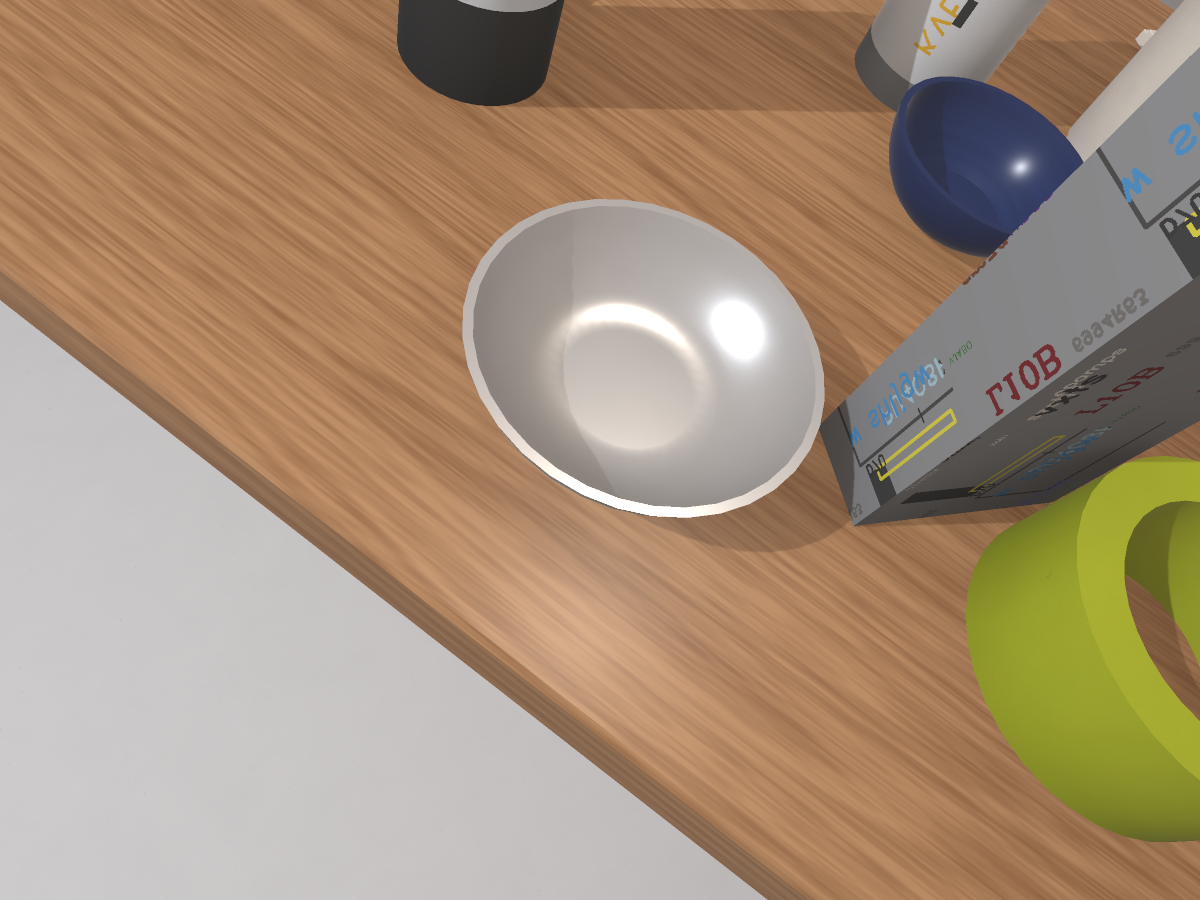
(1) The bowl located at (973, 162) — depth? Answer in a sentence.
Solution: The bowl located at (973, 162) sits about 14.5 inches away.
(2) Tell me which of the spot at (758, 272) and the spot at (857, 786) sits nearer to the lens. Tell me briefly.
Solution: The spot at (857, 786).
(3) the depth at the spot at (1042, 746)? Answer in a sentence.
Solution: The depth is 9.4 inches.
